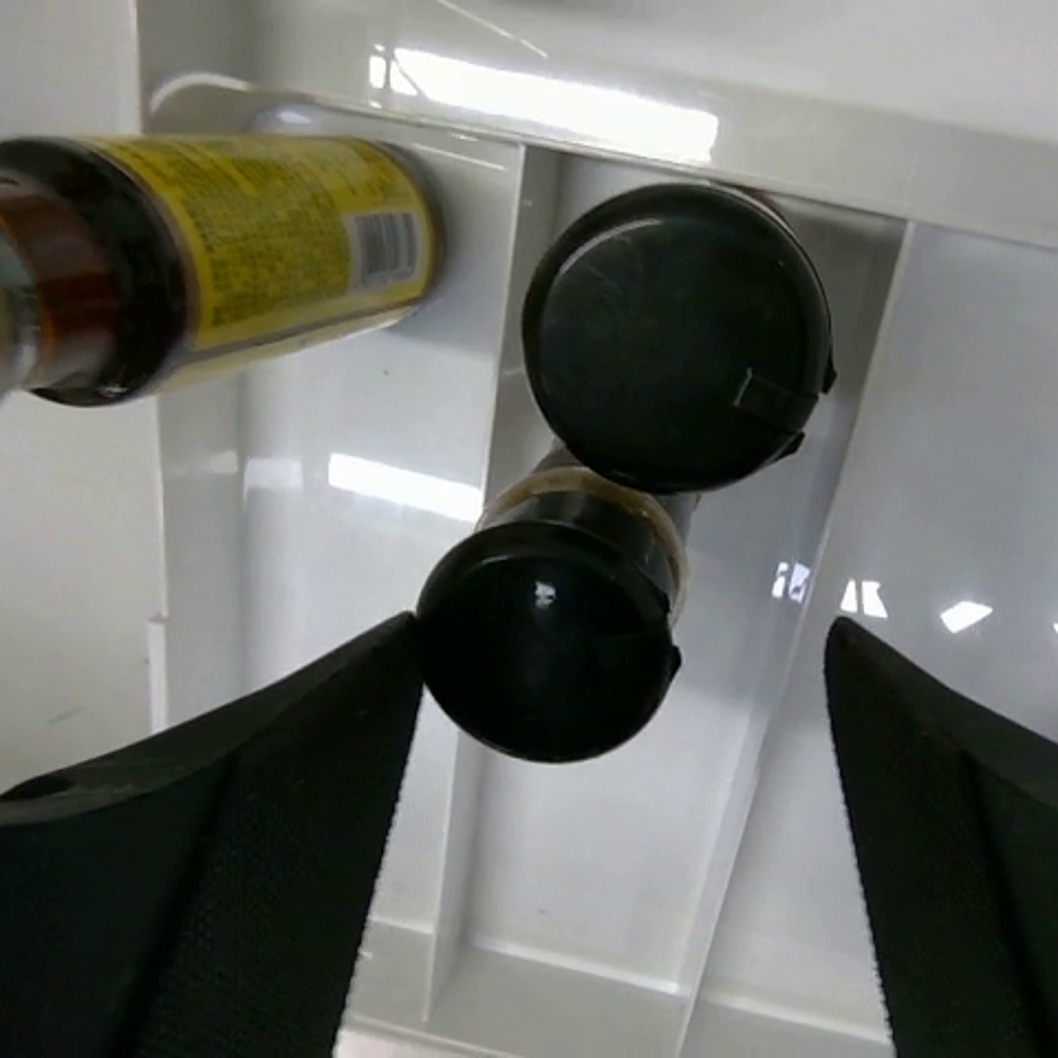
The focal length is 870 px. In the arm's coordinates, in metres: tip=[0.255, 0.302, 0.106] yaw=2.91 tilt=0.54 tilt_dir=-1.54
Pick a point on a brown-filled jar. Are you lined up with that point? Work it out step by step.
Brown-filled jar: at (111, 270)
Spot straight below the gripper: (622, 633)
Error right in the picture: about -0.063 m
Error up in the picture: about 0.061 m
Picture right, in the arm's axes = (cos(yaw), sin(yaw)) = (cos(2.91), sin(2.91)) = (-0.973, 0.230)
Picture up, in the arm's axes = (-sin(yaw), cos(yaw)) = (-0.230, -0.973)
Move = error right * picture right + error up * picture up = -0.063 * (-0.973, 0.230) + 0.061 * (-0.230, -0.973) = (0.047, -0.074) m
Target = tip + move = (0.255, 0.302) + (0.047, -0.074) = (0.302, 0.228) m
Length of the move = sqrt(0.047^2 + (-0.074)^2) = 0.088 m
Lined up (within 0.02 m)? 0.088 >= 0.02, so no
